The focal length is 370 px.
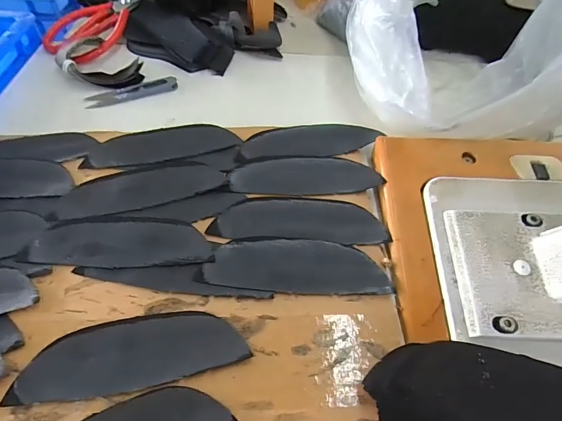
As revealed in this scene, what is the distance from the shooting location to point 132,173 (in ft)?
1.13

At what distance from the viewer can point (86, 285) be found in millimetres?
278

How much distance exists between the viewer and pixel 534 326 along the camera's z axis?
26.0cm

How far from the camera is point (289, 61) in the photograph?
0.49 metres

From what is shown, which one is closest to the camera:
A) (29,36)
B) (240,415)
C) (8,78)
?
(240,415)

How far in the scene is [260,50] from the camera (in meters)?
0.49

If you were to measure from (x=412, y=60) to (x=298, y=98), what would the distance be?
0.14 meters

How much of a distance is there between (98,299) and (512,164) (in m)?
0.37

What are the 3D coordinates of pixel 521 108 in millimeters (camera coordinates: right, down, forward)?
(218, -93, 337)

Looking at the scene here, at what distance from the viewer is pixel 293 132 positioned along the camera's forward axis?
15.28 inches

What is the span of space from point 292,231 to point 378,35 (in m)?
0.21

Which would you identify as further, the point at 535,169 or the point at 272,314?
the point at 535,169

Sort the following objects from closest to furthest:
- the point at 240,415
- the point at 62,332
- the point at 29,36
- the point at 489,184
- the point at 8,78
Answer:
the point at 240,415 < the point at 62,332 < the point at 489,184 < the point at 8,78 < the point at 29,36

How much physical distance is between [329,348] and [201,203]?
16.2cm

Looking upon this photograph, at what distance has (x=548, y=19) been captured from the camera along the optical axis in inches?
14.72

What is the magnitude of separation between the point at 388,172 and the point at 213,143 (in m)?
0.17

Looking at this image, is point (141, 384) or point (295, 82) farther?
point (295, 82)

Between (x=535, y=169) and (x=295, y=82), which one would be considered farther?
(x=295, y=82)

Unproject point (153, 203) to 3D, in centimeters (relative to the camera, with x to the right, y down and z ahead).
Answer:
(-11.2, -0.7, 32.6)

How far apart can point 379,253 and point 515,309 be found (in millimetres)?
101

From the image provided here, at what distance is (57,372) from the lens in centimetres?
23.9

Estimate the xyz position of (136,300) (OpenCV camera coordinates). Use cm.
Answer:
(-10.6, 6.6, 27.1)

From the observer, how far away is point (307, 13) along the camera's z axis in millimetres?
580
